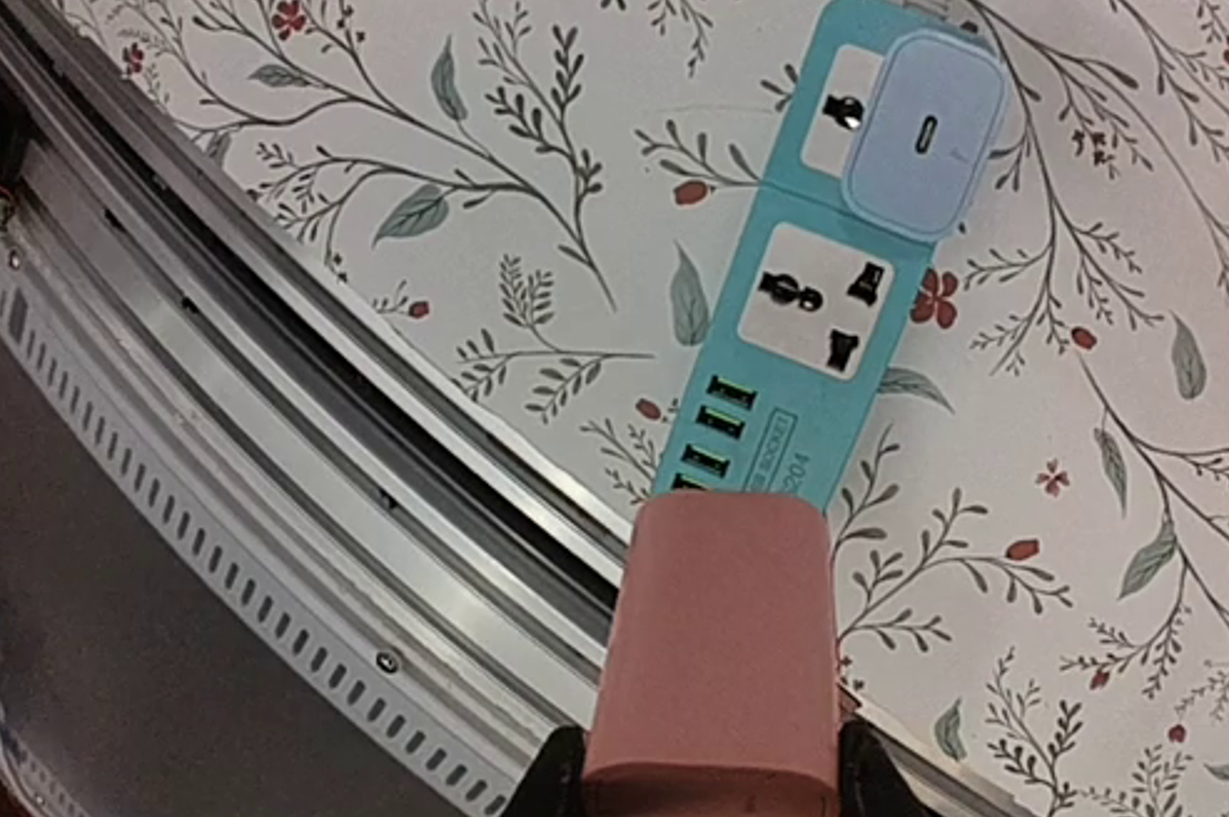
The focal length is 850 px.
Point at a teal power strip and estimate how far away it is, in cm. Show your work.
Location: (821, 290)
Endpoints: (743, 236), (912, 297)
Size in pixels = √((912 − 743)² + (297 − 236)²) = 180 px
True size ≈ 4.7 cm
Depth = focal length × true size / size in pixels = 850 × 4.7 / 180 = 22.2 cm
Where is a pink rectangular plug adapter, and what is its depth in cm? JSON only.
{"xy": [714, 738], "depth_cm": 7.7}
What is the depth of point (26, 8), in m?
0.311
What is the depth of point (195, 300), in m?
0.309
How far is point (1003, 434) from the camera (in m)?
0.247
